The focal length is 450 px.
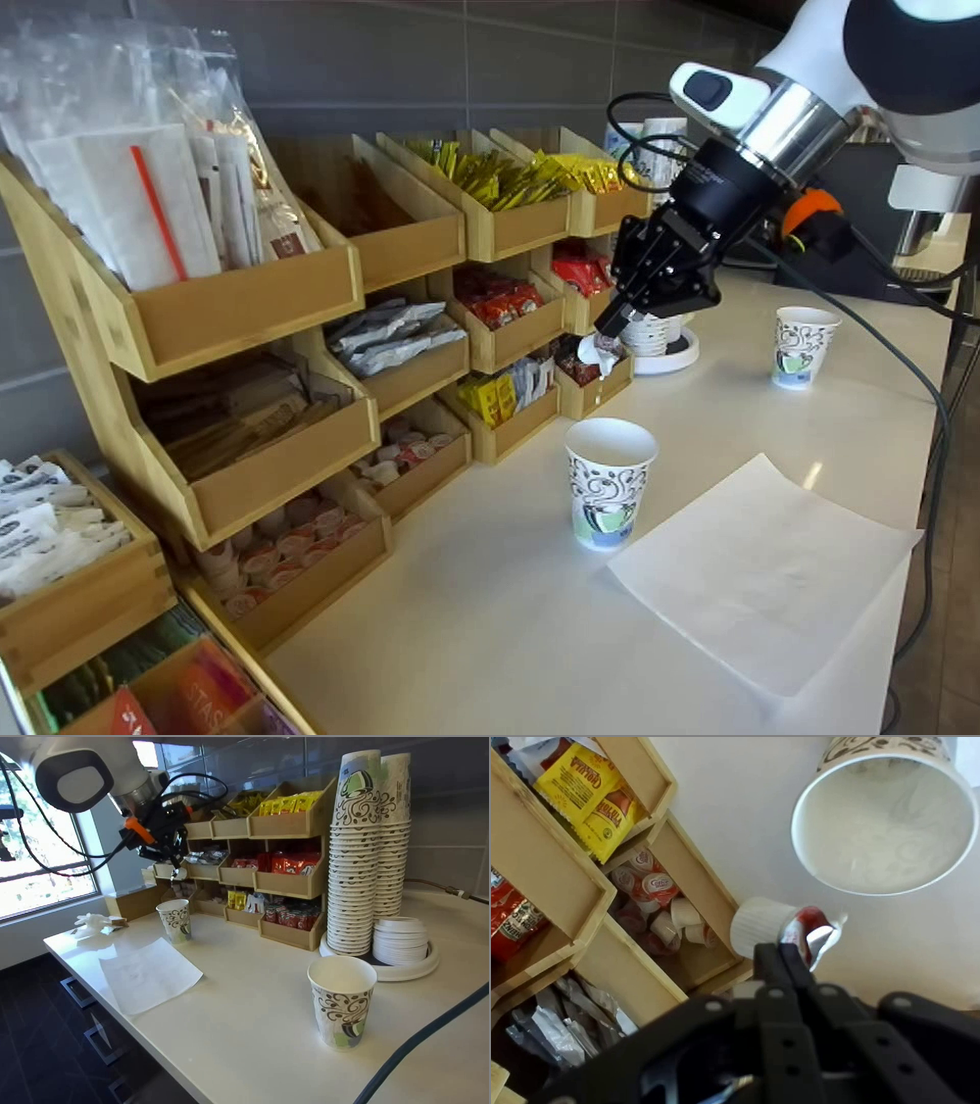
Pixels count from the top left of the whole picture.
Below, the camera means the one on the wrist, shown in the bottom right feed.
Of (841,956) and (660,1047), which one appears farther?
(841,956)

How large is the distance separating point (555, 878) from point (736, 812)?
0.18 m

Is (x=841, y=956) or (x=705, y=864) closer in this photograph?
(x=705, y=864)

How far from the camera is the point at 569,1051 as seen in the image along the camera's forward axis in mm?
325

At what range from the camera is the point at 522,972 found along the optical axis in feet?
0.90

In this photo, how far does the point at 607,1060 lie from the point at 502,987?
0.22 m

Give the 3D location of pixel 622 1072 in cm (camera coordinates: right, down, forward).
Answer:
(-2.4, 3.2, 9.3)

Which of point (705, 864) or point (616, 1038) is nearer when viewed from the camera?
point (616, 1038)

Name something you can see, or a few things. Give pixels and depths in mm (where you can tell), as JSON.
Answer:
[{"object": "cup", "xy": [882, 740], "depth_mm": 223}, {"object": "milk", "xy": [759, 926]}]

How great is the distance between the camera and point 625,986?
332mm

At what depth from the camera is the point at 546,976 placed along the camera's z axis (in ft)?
0.95

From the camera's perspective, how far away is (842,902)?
0.45 metres

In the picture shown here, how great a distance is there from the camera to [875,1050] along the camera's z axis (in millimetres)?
97

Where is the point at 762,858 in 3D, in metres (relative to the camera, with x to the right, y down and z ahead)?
(0.025, -0.059, 0.428)

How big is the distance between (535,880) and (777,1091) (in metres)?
0.22

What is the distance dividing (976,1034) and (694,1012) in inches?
2.63

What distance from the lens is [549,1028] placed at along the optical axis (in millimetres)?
305

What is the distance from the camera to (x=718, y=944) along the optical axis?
0.49m
